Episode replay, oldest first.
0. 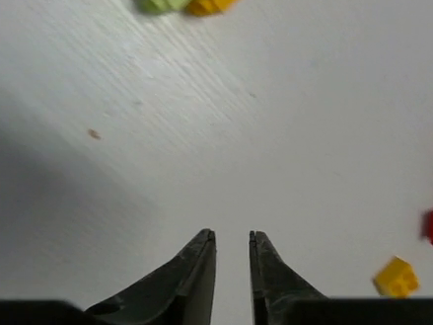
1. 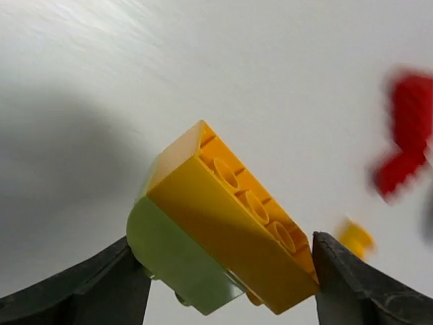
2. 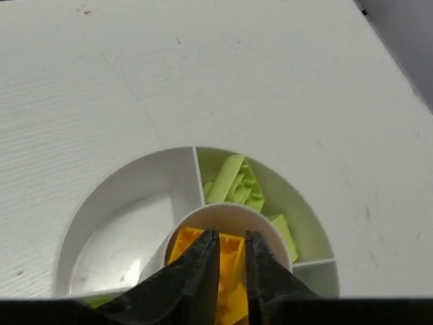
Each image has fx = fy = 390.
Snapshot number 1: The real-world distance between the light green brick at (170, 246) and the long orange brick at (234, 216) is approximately 0.022 m.
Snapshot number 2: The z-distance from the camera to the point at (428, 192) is 0.390 m.
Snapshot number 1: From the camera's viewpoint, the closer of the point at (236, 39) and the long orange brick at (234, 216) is the long orange brick at (234, 216).
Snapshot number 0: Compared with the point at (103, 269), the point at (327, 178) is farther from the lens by 0.053 m.
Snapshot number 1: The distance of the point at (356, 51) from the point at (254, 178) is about 0.189 m.
